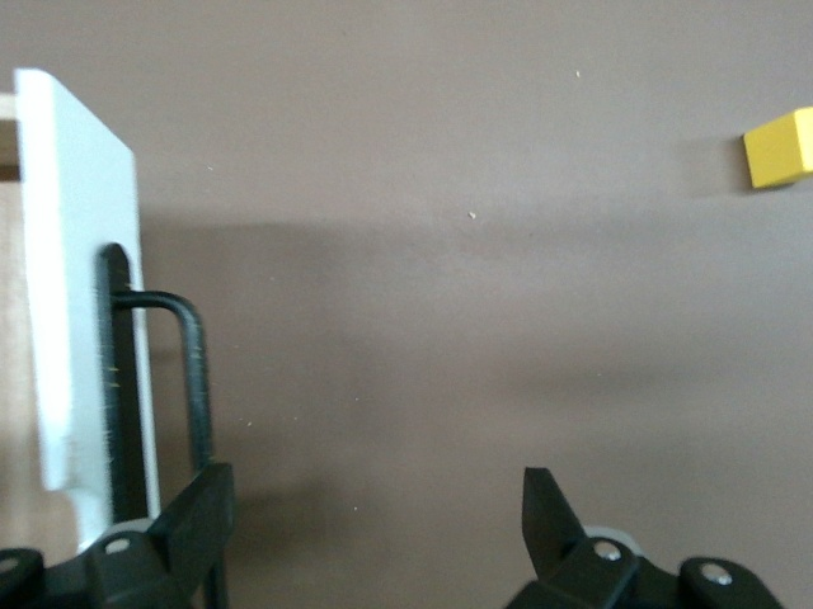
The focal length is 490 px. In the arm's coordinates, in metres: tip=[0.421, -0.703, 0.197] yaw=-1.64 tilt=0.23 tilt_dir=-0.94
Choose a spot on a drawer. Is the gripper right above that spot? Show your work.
Drawer: pixel (76, 317)
Where the gripper would land: (348, 411)
Error right in the image ~ -0.100 m
Error up in the image ~ 0.061 m
Image right, in the arm's axes = (cos(yaw), sin(yaw)) = (cos(-1.64), sin(-1.64)) = (-0.069, -0.998)
Image up, in the arm's axes = (-sin(yaw), cos(yaw)) = (0.998, -0.069)
Move = error right * image right + error up * image up = -0.100 * (-0.069, -0.998) + 0.061 * (0.998, -0.069) = (0.068, 0.096) m
Goal = tip + move = (0.421, -0.703) + (0.068, 0.096) = (0.489, -0.607) m
Distance to move = sqrt(0.068**2 + 0.096**2) = 0.118 m
Lined up (within 0.02 m)? 0.118 >= 0.02, so no
